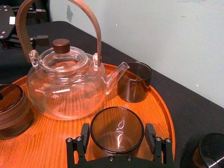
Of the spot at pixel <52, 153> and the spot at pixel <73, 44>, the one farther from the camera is the spot at pixel <73, 44>.
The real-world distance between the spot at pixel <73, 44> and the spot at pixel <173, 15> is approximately 35 centimeters.
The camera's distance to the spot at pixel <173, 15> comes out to 31 centimeters.
